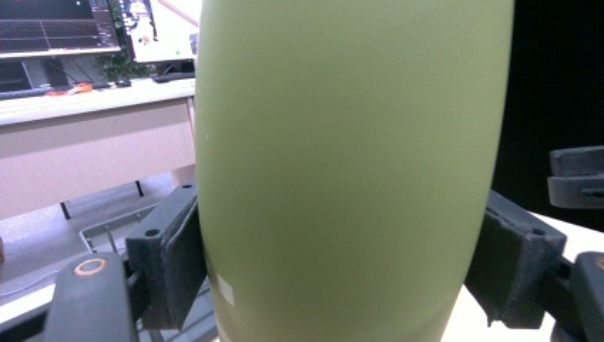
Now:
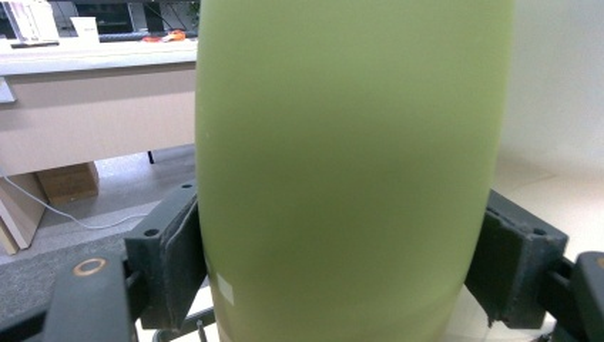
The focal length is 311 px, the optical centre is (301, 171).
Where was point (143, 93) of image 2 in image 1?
[51, 145]
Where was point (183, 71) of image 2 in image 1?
[95, 120]
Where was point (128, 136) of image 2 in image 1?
[39, 189]
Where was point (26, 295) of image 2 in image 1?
out of view
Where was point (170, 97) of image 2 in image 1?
[82, 146]
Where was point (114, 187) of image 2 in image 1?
[24, 250]
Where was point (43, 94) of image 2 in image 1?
out of view
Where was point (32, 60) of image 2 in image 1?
out of view
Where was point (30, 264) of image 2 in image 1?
out of view
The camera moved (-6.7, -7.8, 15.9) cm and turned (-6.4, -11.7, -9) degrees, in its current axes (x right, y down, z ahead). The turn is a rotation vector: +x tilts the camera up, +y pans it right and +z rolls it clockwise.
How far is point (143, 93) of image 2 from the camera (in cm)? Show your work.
Same point in image 1: (51, 145)
Lens distortion: small
Without the rotation = (51, 145) rotated by (6.4, 11.7, 9) degrees = (147, 85)
Parallax in y = 85 - 93 = -8 px, too small to triangulate
Estimated depth ≈ 120.7 cm
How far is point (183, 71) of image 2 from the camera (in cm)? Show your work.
Same point in image 1: (95, 120)
Lens distortion: small
Without the rotation = (95, 120) rotated by (6.4, 11.7, 9) degrees = (184, 66)
Parallax in y = 66 - 71 = -5 px, too small to triangulate
Estimated depth ≈ 123.5 cm
